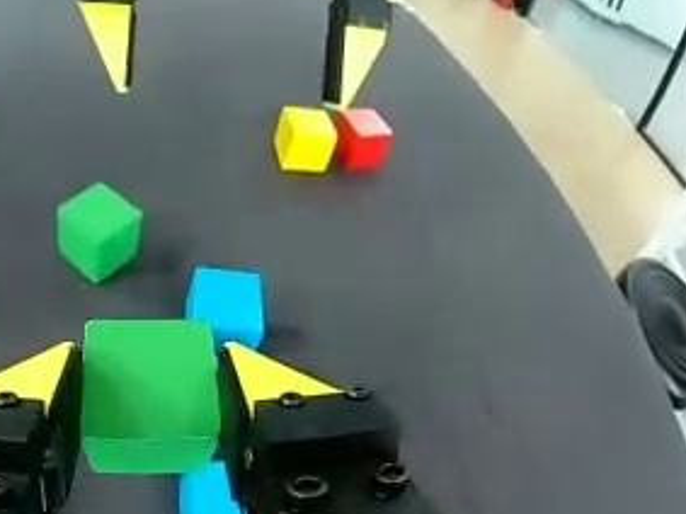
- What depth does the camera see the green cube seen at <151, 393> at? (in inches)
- 3.9 inches
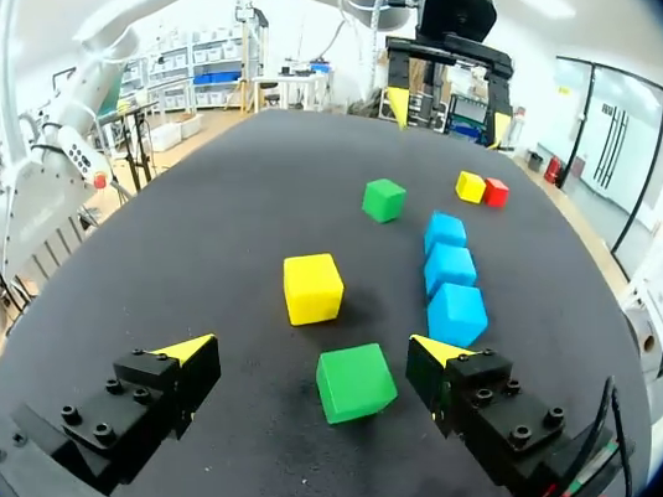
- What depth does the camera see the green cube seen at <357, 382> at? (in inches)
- 4.1 inches
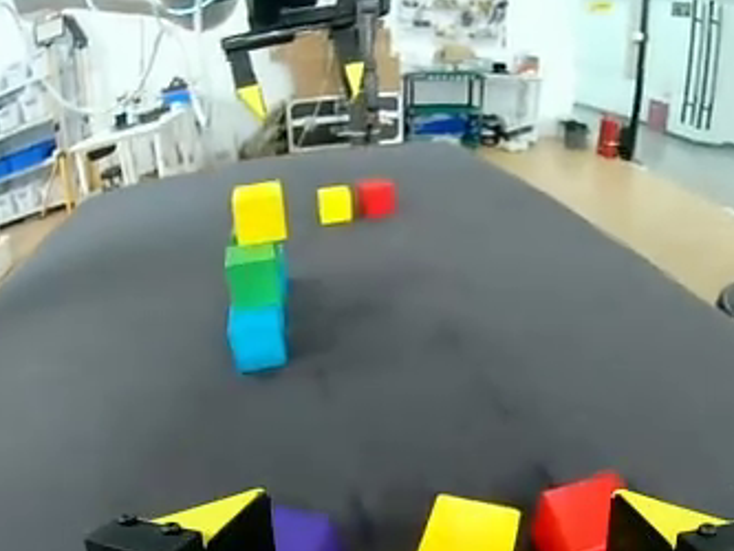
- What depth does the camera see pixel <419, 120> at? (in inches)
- 163.6 inches
